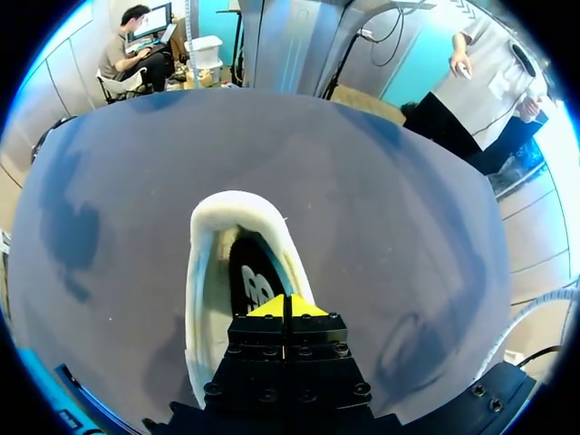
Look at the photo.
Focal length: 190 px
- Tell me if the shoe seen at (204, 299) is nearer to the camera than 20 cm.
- yes
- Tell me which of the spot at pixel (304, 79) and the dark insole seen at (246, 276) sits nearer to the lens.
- The dark insole seen at (246, 276) is nearer.
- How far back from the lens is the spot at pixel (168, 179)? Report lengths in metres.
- 0.201 m, roughly.
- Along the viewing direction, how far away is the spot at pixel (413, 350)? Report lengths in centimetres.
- Close to 17.2 cm.
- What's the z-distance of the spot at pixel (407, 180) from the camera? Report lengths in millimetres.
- The camera is 270 mm from the spot at pixel (407, 180).
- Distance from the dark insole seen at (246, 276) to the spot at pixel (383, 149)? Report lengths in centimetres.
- Just about 30.2 cm.
